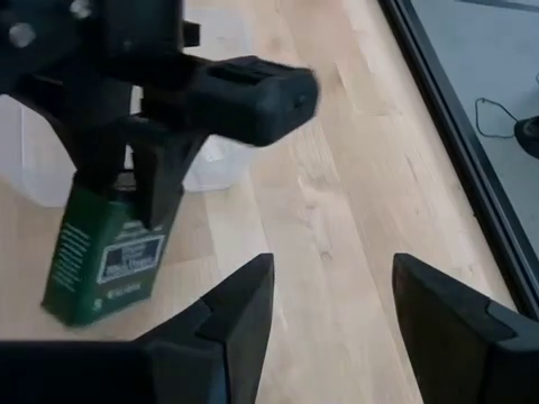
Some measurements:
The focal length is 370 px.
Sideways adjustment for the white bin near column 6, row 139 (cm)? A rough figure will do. 25 centimeters left.
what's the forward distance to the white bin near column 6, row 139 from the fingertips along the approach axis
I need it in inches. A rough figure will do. 8 inches.
